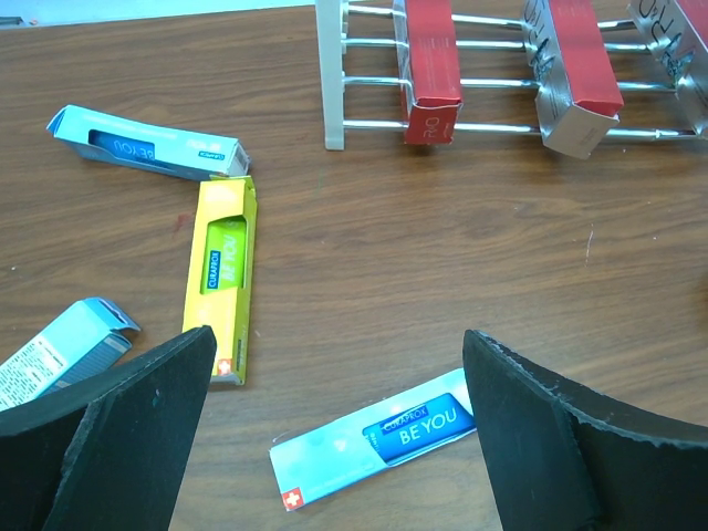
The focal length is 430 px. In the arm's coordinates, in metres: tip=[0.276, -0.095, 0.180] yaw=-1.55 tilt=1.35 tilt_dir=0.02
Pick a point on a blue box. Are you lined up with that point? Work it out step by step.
Blue box: pixel (392, 431)
Spot straight below the gripper: (348, 415)
Offset right in the image ≈ 0.027 m
Offset up in the image ≈ -0.010 m
Image right, in the arm's axes = (cos(yaw), sin(yaw)) = (cos(-1.55), sin(-1.55)) = (0.021, -1.000)
Image up, in the arm's axes = (-sin(yaw), cos(yaw)) = (1.000, 0.021)
Move = offset right × image right + offset up × image up = 0.027 × (0.021, -1.000) + (-0.010) × (1.000, 0.021) = (-0.009, -0.027) m
Goal = tip + move = (0.276, -0.095) + (-0.009, -0.027) = (0.267, -0.122) m
Length of the move = √((-0.009)² + (-0.027)²) = 0.028 m
Lined up (within 0.02 m)? 0.028 ≥ 0.02, so no
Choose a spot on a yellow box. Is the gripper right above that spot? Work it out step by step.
Yellow box: pixel (217, 301)
Spot straight below the gripper: (348, 415)
Offset right in the image ≈ -0.091 m
Offset up in the image ≈ 0.076 m
Image right, in the arm's axes = (cos(yaw), sin(yaw)) = (cos(-1.55), sin(-1.55)) = (0.021, -1.000)
Image up, in the arm's axes = (-sin(yaw), cos(yaw)) = (1.000, 0.021)
Move = offset right × image right + offset up × image up = -0.091 × (0.021, -1.000) + 0.076 × (1.000, 0.021) = (0.074, 0.093) m
Goal = tip + move = (0.276, -0.095) + (0.074, 0.093) = (0.350, -0.002) m
Length of the move = √(0.074² + 0.093²) = 0.119 m
Lined up (within 0.02 m)? 0.119 ≥ 0.02, so no
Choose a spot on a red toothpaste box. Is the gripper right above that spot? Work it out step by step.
Red toothpaste box: pixel (426, 43)
Spot straight below the gripper: (348, 415)
Offset right in the image ≈ 0.065 m
Offset up in the image ≈ 0.290 m
Image right, in the arm's axes = (cos(yaw), sin(yaw)) = (cos(-1.55), sin(-1.55)) = (0.021, -1.000)
Image up, in the arm's axes = (-sin(yaw), cos(yaw)) = (1.000, 0.021)
Move = offset right × image right + offset up × image up = 0.065 × (0.021, -1.000) + 0.290 × (1.000, 0.021) = (0.291, -0.059) m
Goal = tip + move = (0.276, -0.095) + (0.291, -0.059) = (0.567, -0.154) m
Length of the move = √(0.291² + (-0.059)²) = 0.297 m
Lined up (within 0.02 m)? 0.297 ≥ 0.02, so no
